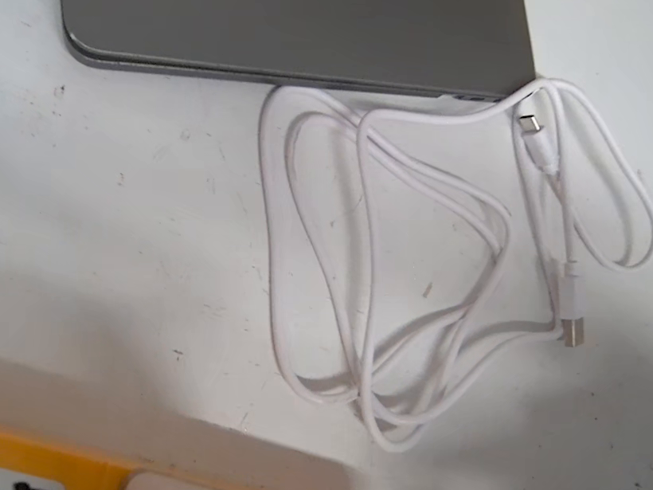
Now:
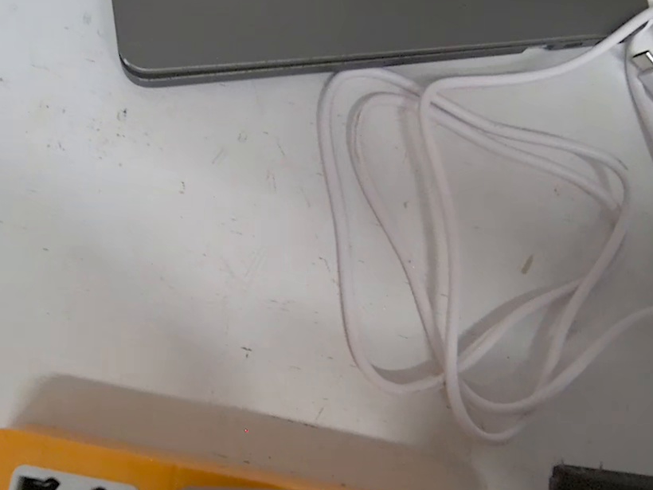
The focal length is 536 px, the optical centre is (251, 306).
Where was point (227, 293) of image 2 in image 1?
[161, 294]
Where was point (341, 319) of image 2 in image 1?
[269, 328]
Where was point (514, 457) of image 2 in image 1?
[406, 461]
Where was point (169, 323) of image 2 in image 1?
[100, 320]
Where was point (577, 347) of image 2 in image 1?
[461, 366]
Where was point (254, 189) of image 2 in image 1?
[194, 190]
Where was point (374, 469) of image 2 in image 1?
[290, 472]
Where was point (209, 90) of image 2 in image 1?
[154, 81]
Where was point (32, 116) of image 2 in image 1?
out of view
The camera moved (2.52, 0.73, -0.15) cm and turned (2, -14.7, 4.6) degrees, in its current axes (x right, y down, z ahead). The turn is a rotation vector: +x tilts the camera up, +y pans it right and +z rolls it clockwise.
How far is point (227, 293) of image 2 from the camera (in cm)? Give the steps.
Match in image 1: (161, 294)
Lens distortion: small
Corrected for the turn = (161, 294) rotated by (-2, 14.7, -4.6) degrees = (299, 314)
Parallax in x = 299 - 227 = 72 px
Pixels from centre = 299 - 251 = 48 px
Depth = (focal length * move right - pixels from centre * move ahead) / parallax = (536 * 2.52 - 48 * (-0.15)) / 72 = (1350.72 - (-7.2)) / 72 = 1357.92 / 72 = 18.9 cm
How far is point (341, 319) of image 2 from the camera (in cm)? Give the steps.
Match in image 1: (269, 328)
Lens distortion: small
Corrected for the turn = (269, 328) rotated by (-2, 14.7, -4.6) degrees = (414, 341)
Parallax in x = 414 - 341 = 73 px
Pixels from centre = 414 - 251 = 163 px
Depth = (focal length * move right - pixels from centre * move ahead) / parallax = (536 * 2.52 - 163 * (-0.15)) / 73 = (1350.72 - (-24.45)) / 73 = 1375.17 / 73 = 18.8 cm
